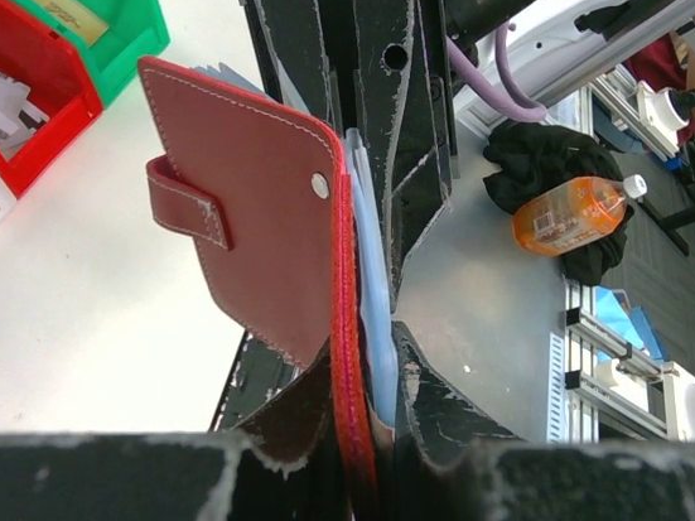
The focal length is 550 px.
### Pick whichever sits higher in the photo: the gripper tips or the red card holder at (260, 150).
The red card holder at (260, 150).

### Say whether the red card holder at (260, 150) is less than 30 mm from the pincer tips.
No.

